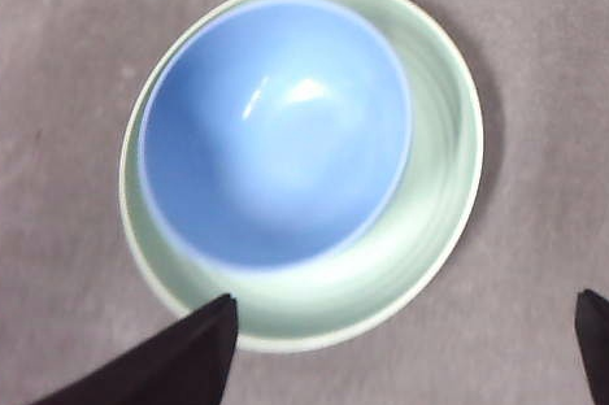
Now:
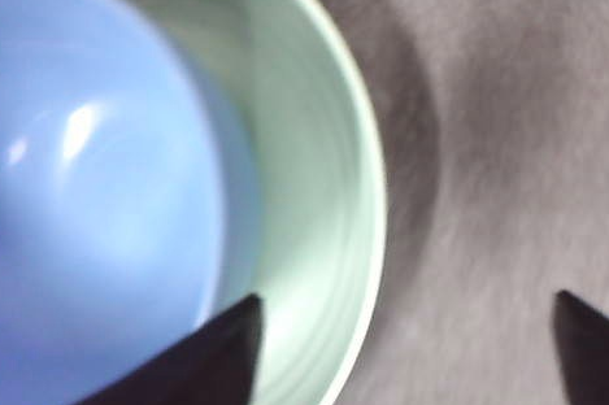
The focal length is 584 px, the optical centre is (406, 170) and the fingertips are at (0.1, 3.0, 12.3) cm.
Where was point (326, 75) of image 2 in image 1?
[439, 84]
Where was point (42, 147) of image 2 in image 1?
[262, 101]
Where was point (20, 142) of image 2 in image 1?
[256, 93]
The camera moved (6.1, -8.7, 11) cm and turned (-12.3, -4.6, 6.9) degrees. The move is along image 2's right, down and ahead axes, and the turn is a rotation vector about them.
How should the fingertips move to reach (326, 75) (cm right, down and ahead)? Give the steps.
In image 1: (439, 84)
Lens distortion: small
Without the rotation = (439, 84) rotated by (12.3, 4.6, -6.9) degrees = (471, -58)
Disparity in x = 471 − 326 = 145 px
Pixels from centre = 471 − 406 = 65 px
Depth = (focal length × move right − pixels from centre × move ahead) / disparity = (584 × 6.1 − 65 × 11) / 145 = (3562.4 − 715) / 145 = 2847.4 / 145 = 19.6 cm
Right of the camera = (x − centre x) × depth / focal length = (326 − 406) × 19.6 / 584 = -2.7 cm
Down from the camera = (y − centre y) × depth / focal length = (75 − 170) × 19.6 / 584 = -3.2 cm
From the fingertips = (right, down, depth) − fingertips = (-2.7, -3.2, 19.6) − (0.1, 3.0, 12.3) = (-2.8, -6.2, 7.3) cm
Between the fingers? no
